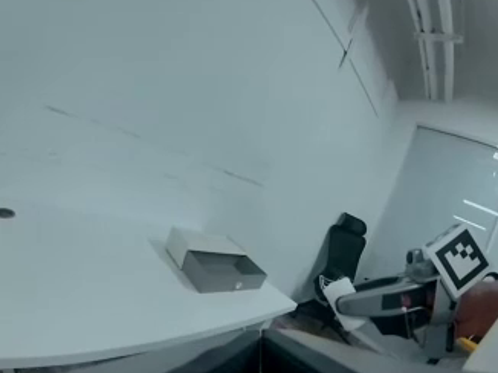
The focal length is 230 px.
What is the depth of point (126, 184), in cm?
74.3
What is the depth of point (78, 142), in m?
0.588
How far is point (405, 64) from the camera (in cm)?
210.7
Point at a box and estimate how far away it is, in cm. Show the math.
Pixel: (211, 260)
Opposite edges: (170, 256), (265, 274)
Apparent size = √((265 - 170)² + (274 - 256)²) = 97 px
Physical size ≈ 29.3 cm
Distance = focal length × physical size / apparent size = 230 × 29.3 / 97 = 69.5 cm
